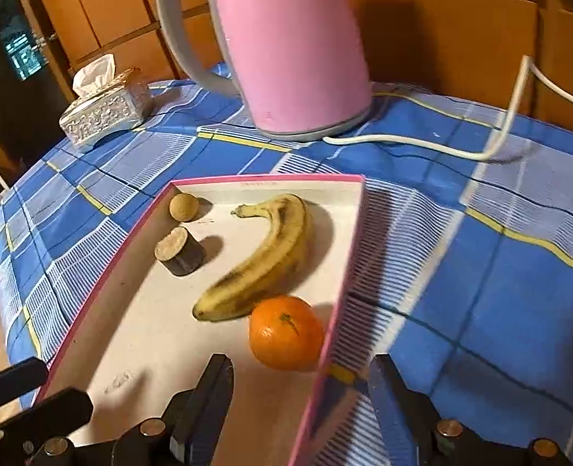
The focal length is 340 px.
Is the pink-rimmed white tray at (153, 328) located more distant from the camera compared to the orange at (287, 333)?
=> Yes
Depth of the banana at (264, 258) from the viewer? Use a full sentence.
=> The scene depth at the banana at (264, 258) is 212 millimetres.
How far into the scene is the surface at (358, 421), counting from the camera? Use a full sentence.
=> From the viewpoint of this photo, the surface at (358, 421) is 151 millimetres away.
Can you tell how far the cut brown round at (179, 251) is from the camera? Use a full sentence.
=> The camera is separated from the cut brown round at (179, 251) by 243 millimetres.
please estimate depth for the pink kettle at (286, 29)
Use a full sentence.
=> The pink kettle at (286, 29) sits 271 millimetres from the camera.
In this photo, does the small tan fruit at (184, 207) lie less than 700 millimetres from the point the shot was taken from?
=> Yes
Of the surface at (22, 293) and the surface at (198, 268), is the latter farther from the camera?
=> No
